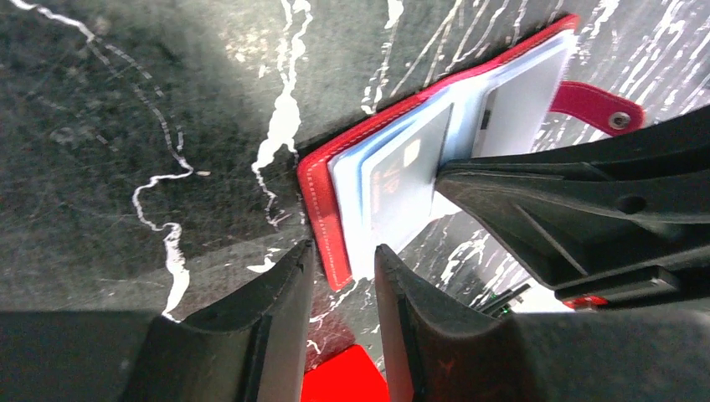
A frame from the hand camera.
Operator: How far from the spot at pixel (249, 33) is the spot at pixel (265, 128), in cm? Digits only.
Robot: 3.0
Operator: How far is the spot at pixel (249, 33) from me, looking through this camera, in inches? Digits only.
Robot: 3.7
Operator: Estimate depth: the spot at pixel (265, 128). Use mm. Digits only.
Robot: 115
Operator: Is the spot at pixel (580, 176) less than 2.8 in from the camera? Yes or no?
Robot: No
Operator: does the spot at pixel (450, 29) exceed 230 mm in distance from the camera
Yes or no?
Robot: No
